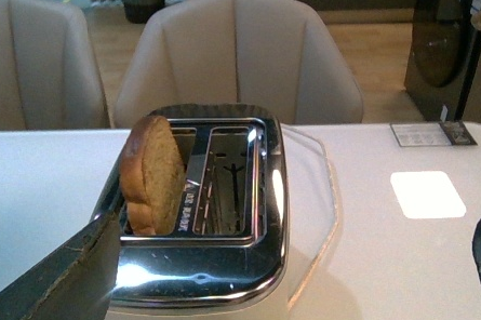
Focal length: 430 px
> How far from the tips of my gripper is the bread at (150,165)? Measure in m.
0.250 m away.
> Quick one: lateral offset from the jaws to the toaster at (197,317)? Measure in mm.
Estimate: 47 mm to the left.
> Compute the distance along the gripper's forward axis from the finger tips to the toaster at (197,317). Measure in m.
Around 0.097 m forward.
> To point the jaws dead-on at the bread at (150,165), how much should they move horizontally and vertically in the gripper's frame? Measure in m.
You'd move 0.093 m to the left and 0.119 m down.
